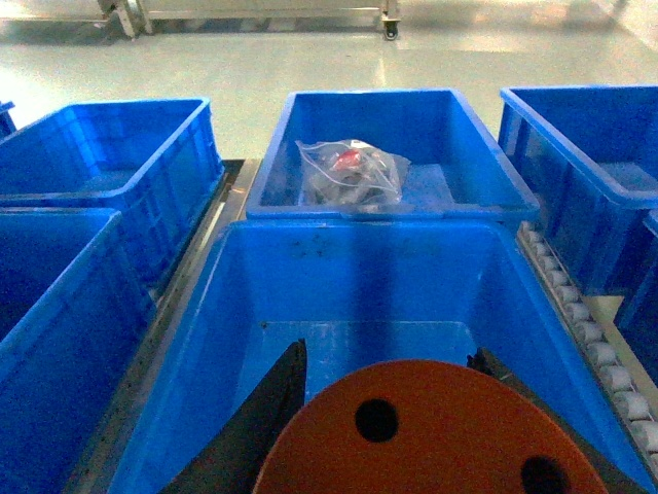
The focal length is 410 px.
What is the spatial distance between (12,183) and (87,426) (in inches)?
20.74

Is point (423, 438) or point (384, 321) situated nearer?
point (423, 438)

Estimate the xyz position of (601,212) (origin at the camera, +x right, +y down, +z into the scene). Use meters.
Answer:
(0.346, -0.056, 0.534)

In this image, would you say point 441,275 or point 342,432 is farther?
point 441,275

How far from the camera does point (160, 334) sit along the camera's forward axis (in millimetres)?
582

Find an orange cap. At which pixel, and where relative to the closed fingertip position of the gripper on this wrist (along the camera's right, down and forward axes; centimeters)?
[442,443], offset (0.6, 0.4, -4.2)

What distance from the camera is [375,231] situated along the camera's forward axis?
47.1 cm

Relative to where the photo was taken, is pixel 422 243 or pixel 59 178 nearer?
pixel 422 243

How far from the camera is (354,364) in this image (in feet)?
1.65

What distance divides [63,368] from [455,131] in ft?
2.37

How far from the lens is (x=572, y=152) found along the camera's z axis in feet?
1.93

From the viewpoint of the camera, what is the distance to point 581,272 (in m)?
0.59

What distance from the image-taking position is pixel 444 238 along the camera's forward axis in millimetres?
473

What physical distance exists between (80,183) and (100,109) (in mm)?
168

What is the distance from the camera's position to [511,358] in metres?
0.41

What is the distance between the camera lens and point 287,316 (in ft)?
1.80

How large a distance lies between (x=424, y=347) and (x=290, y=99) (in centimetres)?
56.3

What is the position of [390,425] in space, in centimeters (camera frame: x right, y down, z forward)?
(0.8, 2.6, 6.2)
